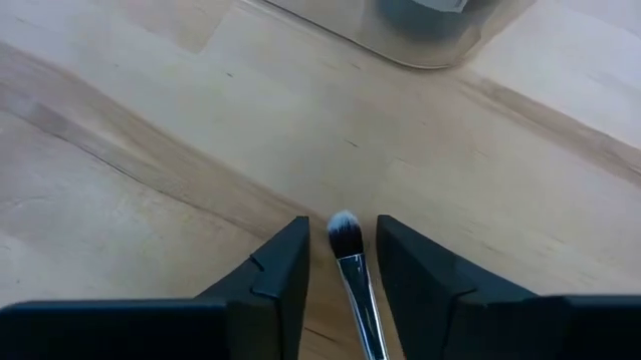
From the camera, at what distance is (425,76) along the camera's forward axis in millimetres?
119

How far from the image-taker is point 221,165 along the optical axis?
4.44 inches

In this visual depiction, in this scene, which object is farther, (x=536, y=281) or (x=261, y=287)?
(x=536, y=281)

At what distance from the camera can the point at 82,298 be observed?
0.107 metres

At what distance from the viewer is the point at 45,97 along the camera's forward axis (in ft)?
0.383

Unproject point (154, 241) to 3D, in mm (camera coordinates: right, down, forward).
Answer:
(-56, 20, 109)

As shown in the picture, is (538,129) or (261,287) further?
(538,129)

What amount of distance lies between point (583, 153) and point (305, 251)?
10.4 centimetres

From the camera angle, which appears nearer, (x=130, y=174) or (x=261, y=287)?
(x=261, y=287)

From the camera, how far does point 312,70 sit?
119 millimetres

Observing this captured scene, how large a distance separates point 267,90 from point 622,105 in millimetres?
128

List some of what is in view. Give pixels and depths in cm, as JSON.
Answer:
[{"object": "thin paintbrush", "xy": [349, 249], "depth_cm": 10.8}]

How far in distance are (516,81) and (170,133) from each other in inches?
4.97

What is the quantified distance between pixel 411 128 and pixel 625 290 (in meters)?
0.087

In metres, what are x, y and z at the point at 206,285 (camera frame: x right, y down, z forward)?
(-0.037, 0.034, 0.106)

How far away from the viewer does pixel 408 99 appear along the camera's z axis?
0.117 m

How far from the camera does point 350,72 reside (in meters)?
0.119

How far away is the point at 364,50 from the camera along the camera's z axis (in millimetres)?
120
